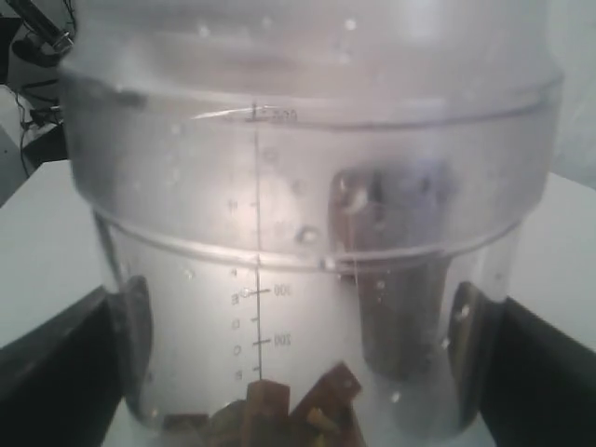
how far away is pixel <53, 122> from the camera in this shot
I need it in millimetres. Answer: 1445 millimetres
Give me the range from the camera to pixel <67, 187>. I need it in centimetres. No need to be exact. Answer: 75 centimetres
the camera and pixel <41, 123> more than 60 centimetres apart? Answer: yes
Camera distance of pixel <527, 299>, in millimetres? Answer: 378 millimetres
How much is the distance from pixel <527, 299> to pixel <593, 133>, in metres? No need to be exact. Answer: 0.35 metres
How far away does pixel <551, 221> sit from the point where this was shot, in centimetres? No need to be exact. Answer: 51 centimetres
